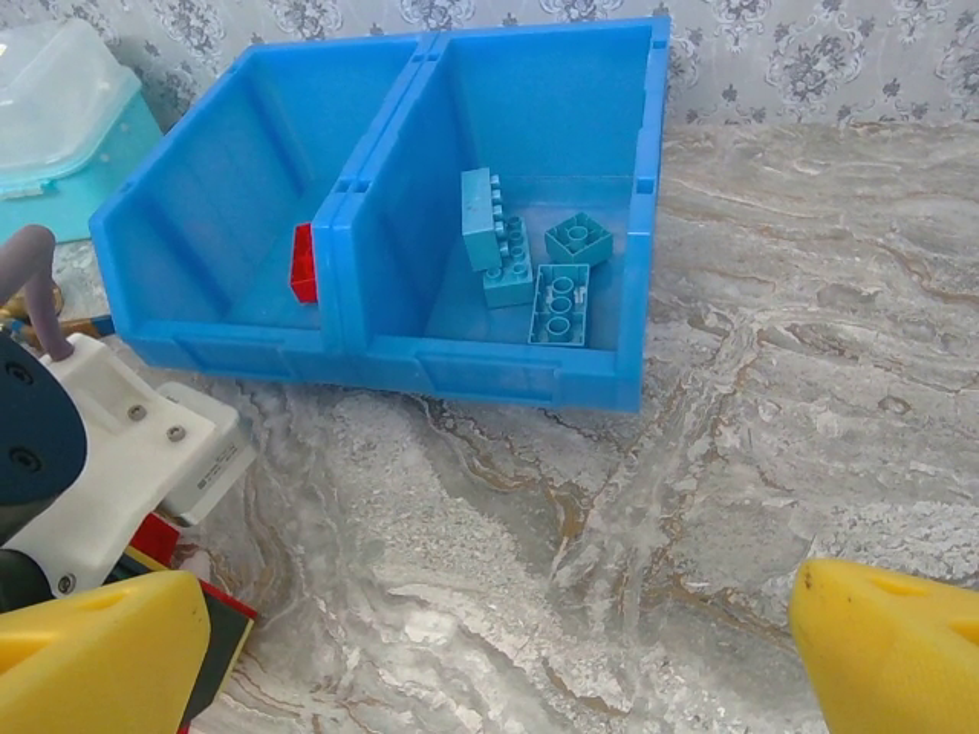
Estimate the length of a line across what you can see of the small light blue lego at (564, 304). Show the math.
True size ≈ 3.2 cm
Edge pixels: (535, 303), (587, 306)
Size in the image = √((587 − 535)² + (306 − 303)²) = 52 px
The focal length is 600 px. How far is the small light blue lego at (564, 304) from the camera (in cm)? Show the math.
Distance from the camera = focal length × true size / size in the image = 600 × 3.2 / 52 = 36.9 cm
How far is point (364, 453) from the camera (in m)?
0.34
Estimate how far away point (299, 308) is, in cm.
42.0
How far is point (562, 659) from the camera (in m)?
0.26
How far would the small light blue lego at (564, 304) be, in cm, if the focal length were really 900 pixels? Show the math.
Distance from the camera = focal length × true size / size in the image = 900 × 3.2 / 52 = 55.4 cm
